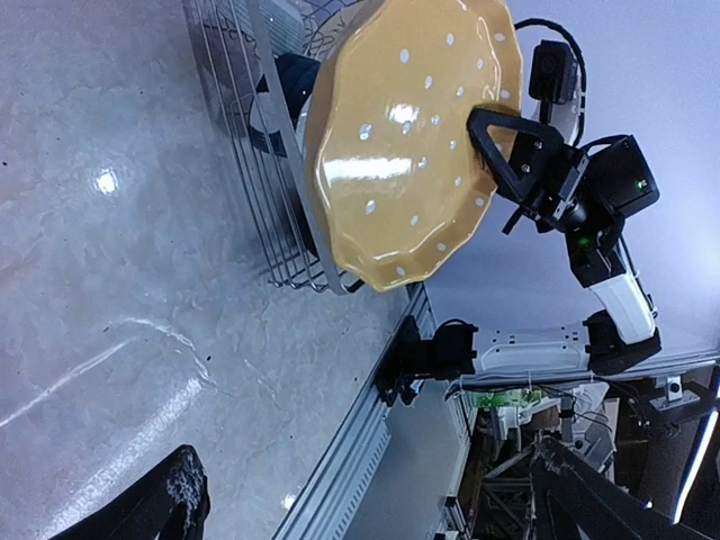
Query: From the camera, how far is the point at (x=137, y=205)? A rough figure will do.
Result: Around 302 mm.
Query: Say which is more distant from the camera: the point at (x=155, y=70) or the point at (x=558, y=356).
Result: The point at (x=558, y=356), I'd say.
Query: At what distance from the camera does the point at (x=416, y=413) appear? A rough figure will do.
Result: Roughly 766 mm.
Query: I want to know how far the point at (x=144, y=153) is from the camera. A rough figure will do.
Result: About 311 mm from the camera.
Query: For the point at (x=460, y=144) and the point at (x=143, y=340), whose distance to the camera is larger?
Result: The point at (x=143, y=340) is more distant.
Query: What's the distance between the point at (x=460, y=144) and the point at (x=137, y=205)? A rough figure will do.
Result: Straight line: 265 mm.
